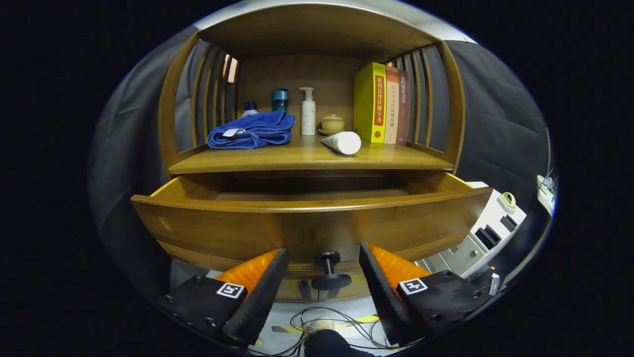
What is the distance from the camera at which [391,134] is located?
400 millimetres

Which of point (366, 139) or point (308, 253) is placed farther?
point (366, 139)

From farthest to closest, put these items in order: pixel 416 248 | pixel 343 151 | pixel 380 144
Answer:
pixel 380 144, pixel 343 151, pixel 416 248

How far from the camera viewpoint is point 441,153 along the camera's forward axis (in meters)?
0.280

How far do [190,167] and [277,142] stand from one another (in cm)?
18.8

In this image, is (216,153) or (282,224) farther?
(216,153)

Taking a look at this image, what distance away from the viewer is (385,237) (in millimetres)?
147

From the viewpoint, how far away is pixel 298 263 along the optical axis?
15.2 centimetres

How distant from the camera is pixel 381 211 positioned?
0.128m

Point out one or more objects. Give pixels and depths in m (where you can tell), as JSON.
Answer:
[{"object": "small lidded bowl", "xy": [332, 123], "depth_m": 0.471}, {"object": "teal jar", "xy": [280, 99], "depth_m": 0.461}, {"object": "white tube", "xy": [343, 142], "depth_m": 0.240}, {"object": "wooden drawer", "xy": [307, 223], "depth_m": 0.125}, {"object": "black knob", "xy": [329, 270]}, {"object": "folded blue towel", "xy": [252, 130], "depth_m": 0.307}]

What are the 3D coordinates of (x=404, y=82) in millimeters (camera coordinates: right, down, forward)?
(235, -333, 324)

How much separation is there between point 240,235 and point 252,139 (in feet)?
0.816

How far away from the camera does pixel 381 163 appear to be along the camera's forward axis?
0.762ft

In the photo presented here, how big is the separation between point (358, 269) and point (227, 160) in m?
0.258

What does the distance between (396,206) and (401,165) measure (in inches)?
5.43

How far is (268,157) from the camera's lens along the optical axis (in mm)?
243

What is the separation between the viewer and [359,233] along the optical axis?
13.8 cm

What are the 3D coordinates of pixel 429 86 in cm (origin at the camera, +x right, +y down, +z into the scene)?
(26.8, -28.2, 25.8)
